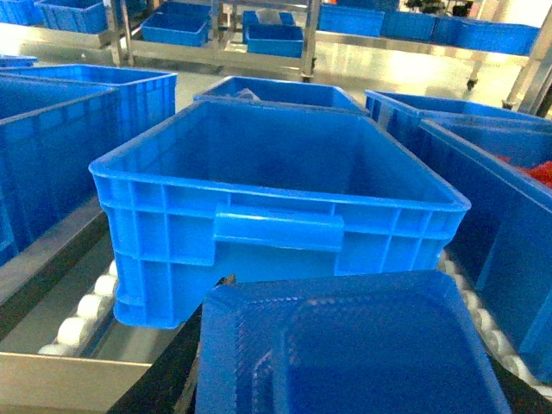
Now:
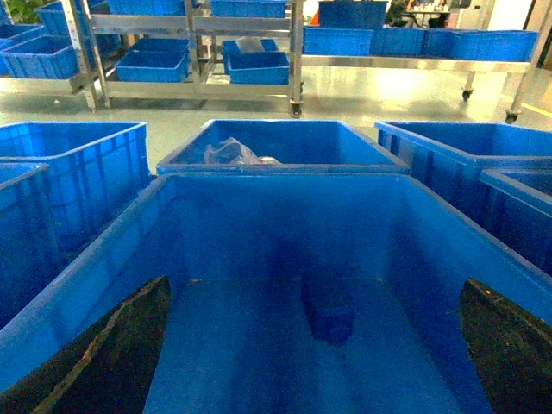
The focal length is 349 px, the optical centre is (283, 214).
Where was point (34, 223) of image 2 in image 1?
[108, 126]
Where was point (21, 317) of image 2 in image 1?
[145, 134]
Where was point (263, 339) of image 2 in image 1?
hidden
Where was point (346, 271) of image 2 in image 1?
[319, 183]
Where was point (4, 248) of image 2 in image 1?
[94, 136]
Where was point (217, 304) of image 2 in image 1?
hidden
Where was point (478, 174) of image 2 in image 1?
[418, 122]
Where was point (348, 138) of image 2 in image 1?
[338, 99]
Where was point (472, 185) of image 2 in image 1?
[415, 130]
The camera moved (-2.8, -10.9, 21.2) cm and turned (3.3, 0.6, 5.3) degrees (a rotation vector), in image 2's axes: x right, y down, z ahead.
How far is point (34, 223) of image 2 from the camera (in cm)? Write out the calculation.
Match in image 1: (108, 126)
Lens distortion: small
Without the rotation = (108, 126) rotated by (-3.3, -0.6, -5.3) degrees = (99, 163)
Shift in x = 99 - 34 = 65 px
Pixels from centre = 99 - 283 = -184 px
Depth = (focal length · move right - pixels from centre · move ahead) / shift = (349 · (-2.8) - (-184) · 21.2) / 65 = (-977.2 - (-3900.8)) / 65 = 2923.6 / 65 = 45.0 cm
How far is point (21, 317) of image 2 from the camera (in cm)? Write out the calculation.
Match in image 1: (145, 134)
Lens distortion: small
Without the rotation = (145, 134) rotated by (-3.3, -0.6, -5.3) degrees = (136, 168)
Shift in y = 168 - 317 = -149 px
Pixels from centre = 168 - 214 = -46 px
Depth = (focal length · move down - pixels from centre · move ahead) / shift = (349 · (-10.9) - (-46) · 21.2) / (-149) = (-3804.1 - (-975.2)) / (-149) = -2828.9 / (-149) = 19.0 cm
